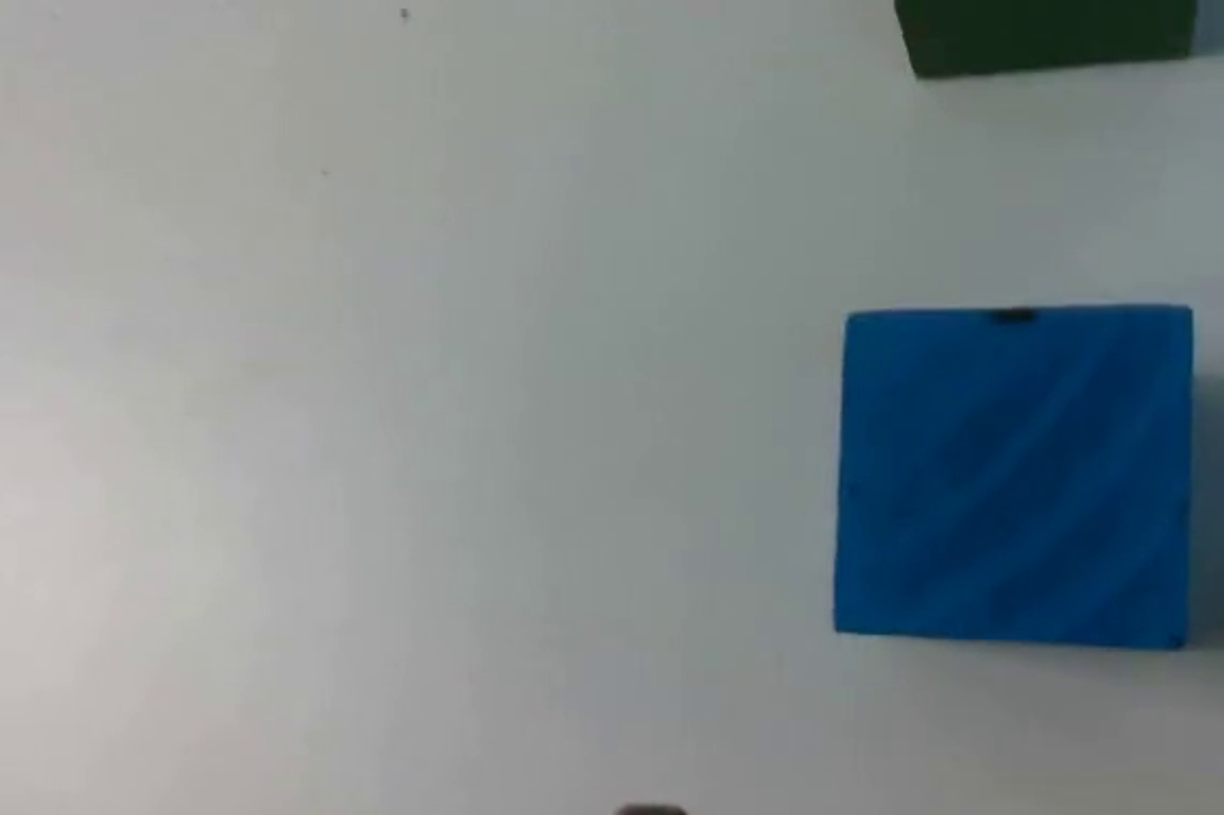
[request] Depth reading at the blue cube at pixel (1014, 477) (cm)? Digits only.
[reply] 18.7
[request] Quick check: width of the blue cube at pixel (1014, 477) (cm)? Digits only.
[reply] 4.8
